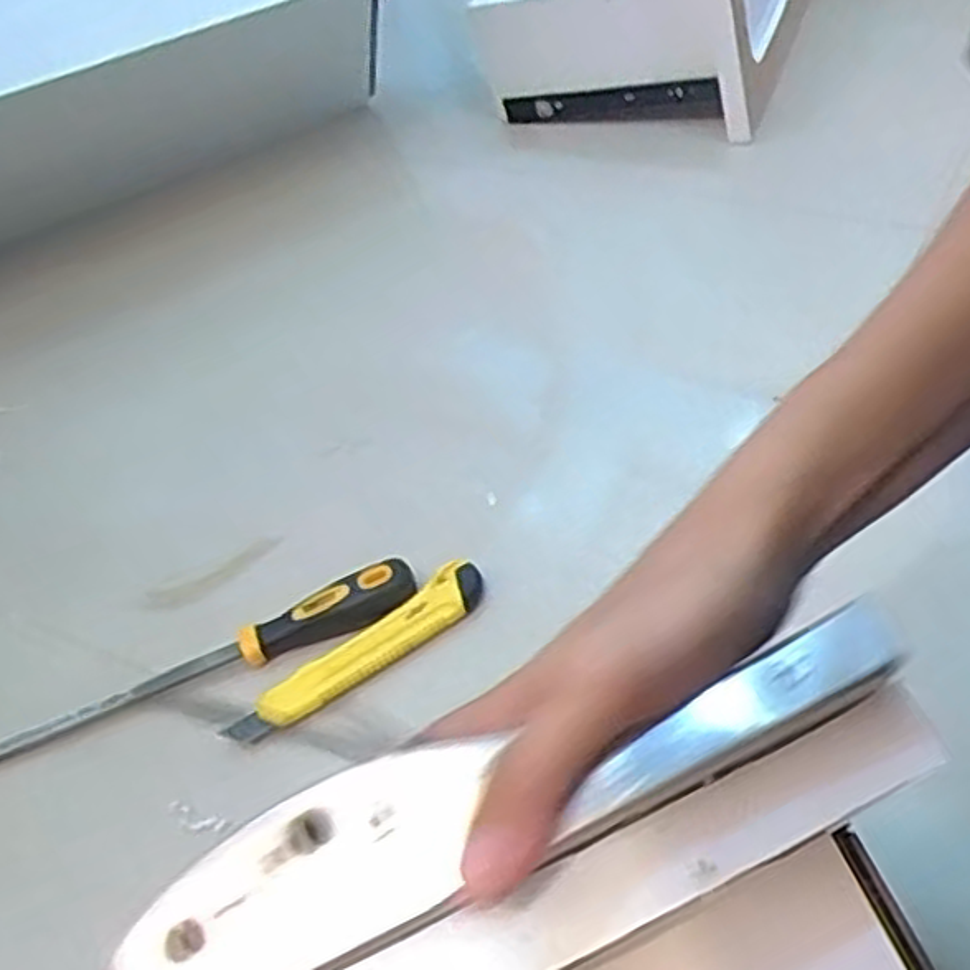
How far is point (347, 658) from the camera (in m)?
0.573
